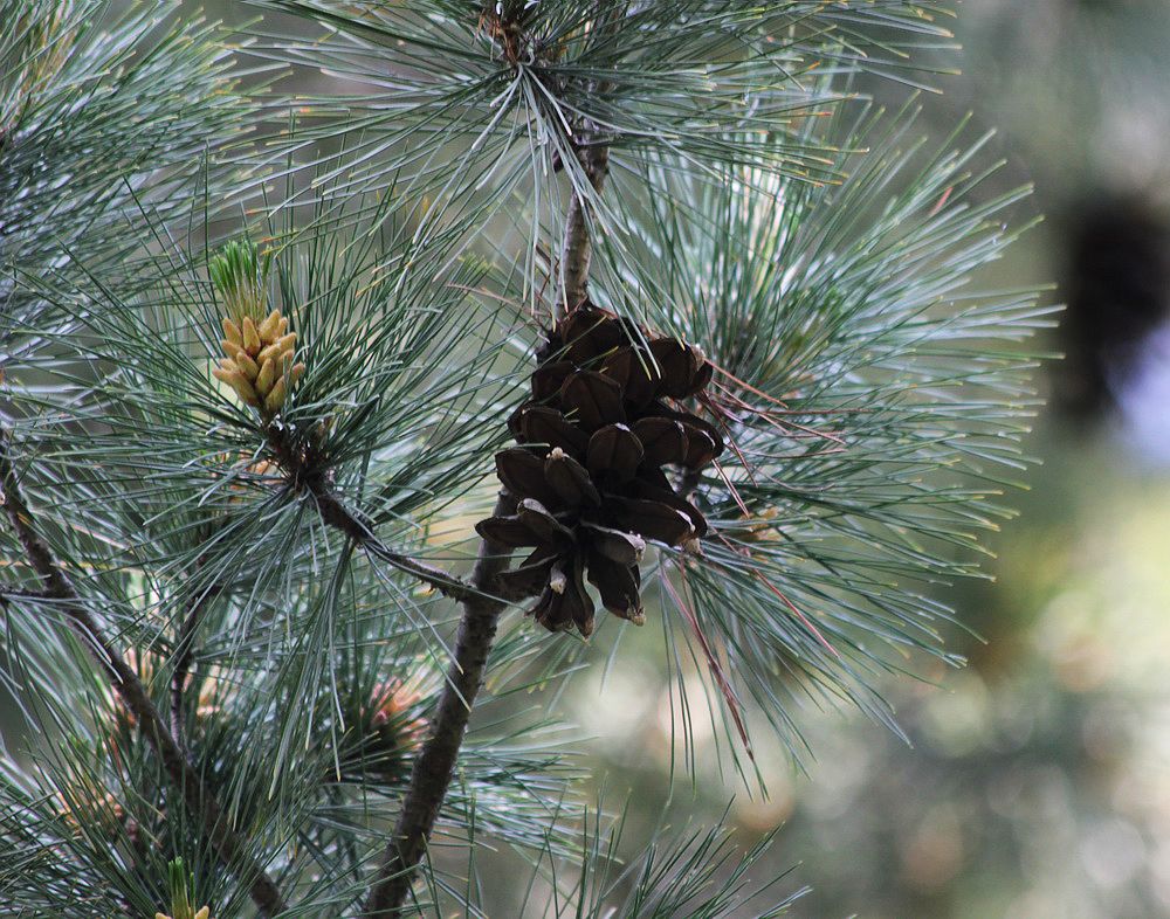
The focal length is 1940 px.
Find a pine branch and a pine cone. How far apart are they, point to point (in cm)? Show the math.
Pine branch: pixel (357, 523), depth: about 48.7 cm
Pine cone: pixel (600, 465), depth: about 48.1 cm
Offset across the image: about 6.3 cm
Depth offset = 48.7 - 48.1 = 0.6 cm
Distance = sqrt(offset across the image^2 + depth offset^2) = sqrt(6.3^2 + 0.6^2) = 6.3 cm
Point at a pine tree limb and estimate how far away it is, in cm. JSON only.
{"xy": [469, 629], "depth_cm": 50.9}
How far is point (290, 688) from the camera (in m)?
0.491
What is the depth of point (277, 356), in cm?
45.9
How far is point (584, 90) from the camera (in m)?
0.498
